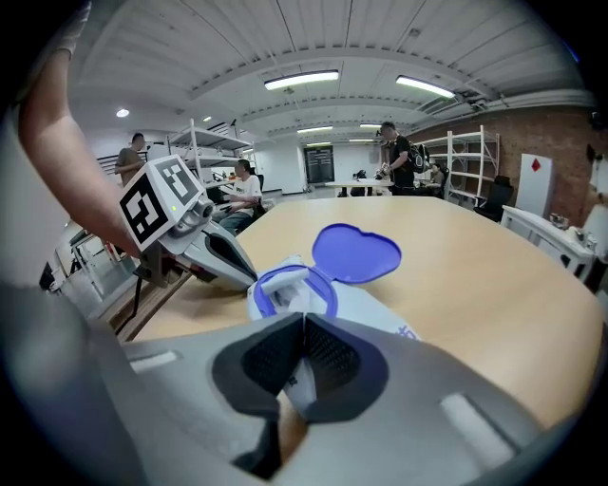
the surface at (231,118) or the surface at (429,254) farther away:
surface at (231,118)
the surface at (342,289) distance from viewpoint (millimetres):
134
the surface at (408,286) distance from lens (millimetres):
175
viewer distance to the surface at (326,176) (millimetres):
5221
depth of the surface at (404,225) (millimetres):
372
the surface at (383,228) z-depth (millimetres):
370
